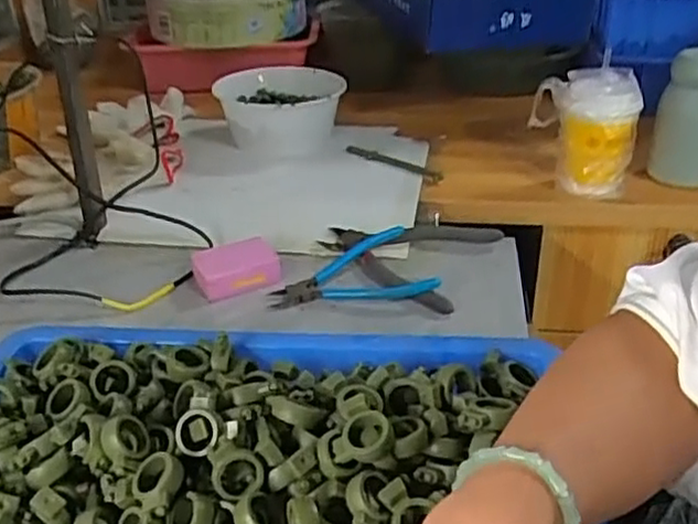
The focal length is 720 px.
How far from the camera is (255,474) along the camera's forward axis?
0.38m

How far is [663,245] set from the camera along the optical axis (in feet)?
2.65

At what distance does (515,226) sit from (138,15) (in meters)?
1.17

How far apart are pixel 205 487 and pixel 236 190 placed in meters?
0.49

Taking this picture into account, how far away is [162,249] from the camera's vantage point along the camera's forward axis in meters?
0.76

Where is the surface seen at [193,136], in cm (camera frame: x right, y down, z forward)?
(-21.7, -17.5, 100.9)

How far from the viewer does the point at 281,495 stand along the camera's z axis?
380mm

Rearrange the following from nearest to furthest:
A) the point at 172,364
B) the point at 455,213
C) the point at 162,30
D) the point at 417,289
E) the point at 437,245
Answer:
the point at 172,364, the point at 417,289, the point at 437,245, the point at 455,213, the point at 162,30

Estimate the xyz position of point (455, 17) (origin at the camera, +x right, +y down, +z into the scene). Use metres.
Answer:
(0.135, -0.308, 0.913)

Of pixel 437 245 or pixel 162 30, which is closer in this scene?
pixel 437 245

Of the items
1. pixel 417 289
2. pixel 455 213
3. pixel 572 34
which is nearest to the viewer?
pixel 417 289

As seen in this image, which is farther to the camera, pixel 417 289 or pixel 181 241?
pixel 181 241

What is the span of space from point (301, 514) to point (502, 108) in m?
0.83

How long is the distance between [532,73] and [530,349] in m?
0.73

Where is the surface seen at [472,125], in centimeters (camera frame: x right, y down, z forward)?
(17.4, -19.3, 102.0)

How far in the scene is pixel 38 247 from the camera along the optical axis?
79.6 cm

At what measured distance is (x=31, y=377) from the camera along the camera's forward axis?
1.486ft

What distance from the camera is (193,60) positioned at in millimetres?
1149

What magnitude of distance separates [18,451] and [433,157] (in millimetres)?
624

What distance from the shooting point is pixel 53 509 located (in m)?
0.36

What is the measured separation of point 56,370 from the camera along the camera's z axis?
44.0 centimetres

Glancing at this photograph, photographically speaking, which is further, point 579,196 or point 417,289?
point 579,196

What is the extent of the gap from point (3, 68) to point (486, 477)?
102.3 centimetres
